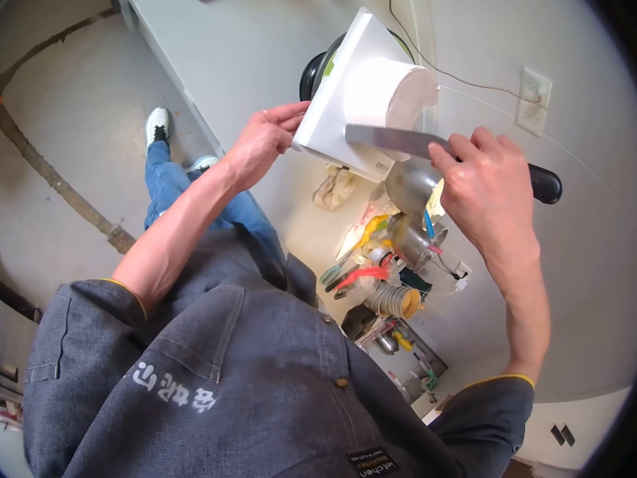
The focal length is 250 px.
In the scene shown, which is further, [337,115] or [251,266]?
[251,266]

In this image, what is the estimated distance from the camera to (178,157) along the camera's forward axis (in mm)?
1010

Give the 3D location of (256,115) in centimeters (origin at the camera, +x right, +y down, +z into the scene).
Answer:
(-8.0, -16.6, 29.1)

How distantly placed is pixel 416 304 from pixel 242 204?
1.08m

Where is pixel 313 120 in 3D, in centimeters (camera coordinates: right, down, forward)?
(-0.4, -17.5, 33.2)

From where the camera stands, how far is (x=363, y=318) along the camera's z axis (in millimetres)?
1342

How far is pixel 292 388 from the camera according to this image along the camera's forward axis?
0.574 feet

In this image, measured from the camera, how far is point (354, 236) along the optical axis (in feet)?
2.82

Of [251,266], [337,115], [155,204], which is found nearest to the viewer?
[337,115]

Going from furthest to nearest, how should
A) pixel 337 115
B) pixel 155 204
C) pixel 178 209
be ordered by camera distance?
pixel 155 204
pixel 337 115
pixel 178 209

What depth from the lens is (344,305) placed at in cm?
132.3

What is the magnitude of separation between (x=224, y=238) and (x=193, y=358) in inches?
10.30

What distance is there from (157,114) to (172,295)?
956mm

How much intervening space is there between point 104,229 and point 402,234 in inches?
59.20

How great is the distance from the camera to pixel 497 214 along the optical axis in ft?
0.53

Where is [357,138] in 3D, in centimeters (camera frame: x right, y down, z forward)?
(7.1, -17.2, 39.8)

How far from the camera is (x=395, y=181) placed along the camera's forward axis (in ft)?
2.19

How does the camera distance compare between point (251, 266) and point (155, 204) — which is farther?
point (155, 204)

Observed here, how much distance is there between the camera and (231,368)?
0.19m

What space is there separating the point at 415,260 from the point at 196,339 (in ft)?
2.90

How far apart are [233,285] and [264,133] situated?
0.19m

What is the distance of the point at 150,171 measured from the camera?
66.2 cm
